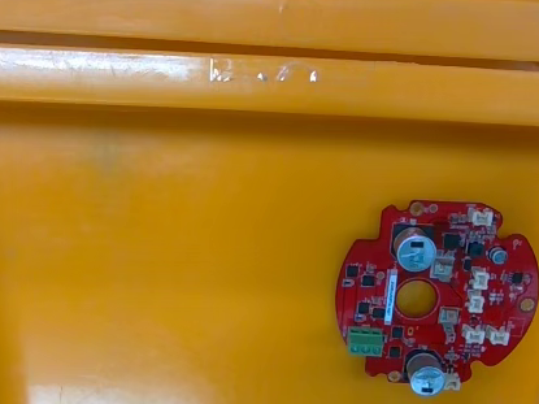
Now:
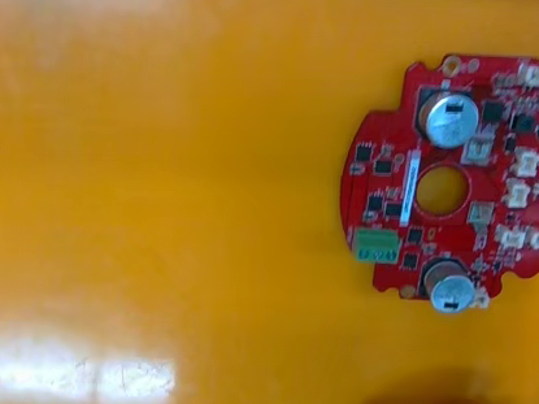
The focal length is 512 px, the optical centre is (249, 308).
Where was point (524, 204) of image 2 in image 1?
[480, 310]
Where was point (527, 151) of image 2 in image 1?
[480, 270]
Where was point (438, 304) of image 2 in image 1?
[416, 389]
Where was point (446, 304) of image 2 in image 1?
[423, 389]
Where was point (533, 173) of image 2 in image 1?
[485, 287]
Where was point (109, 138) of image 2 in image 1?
[157, 263]
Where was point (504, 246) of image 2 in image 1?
[469, 341]
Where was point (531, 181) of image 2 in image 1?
[486, 292]
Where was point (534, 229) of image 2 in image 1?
[492, 328]
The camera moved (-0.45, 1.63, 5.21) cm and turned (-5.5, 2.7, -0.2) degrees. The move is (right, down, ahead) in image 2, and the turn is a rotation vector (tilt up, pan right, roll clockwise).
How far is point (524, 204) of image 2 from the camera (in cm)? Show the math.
Match in image 1: (480, 310)
Lens distortion: small
Without the rotation = (480, 310) rotated by (5.5, -2.7, 0.2) degrees = (452, 262)
Shift in x = 452 − 524 = -72 px
Pixels from centre = 452 − 249 = 203 px
Depth = (focal length × move right − pixels from centre × move ahead) ÷ shift = (512 × (-0.45) − 203 × 5.21) ÷ (-72) = (-230.4 − 1057.63) ÷ (-72) = -1288.03 ÷ (-72) = 17.9 cm
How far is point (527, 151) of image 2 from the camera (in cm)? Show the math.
Match in image 1: (480, 270)
Lens distortion: small
Without the rotation = (480, 270) rotated by (5.5, -2.7, 0.2) degrees = (454, 222)
Shift in x = 454 − 527 = -73 px
Pixels from centre = 454 − 249 = 205 px
Depth = (focal length × move right − pixels from centre × move ahead) ÷ shift = (512 × (-0.45) − 205 × 5.21) ÷ (-73) = (-230.4 − 1068.05) ÷ (-73) = -1298.45 ÷ (-73) = 17.8 cm
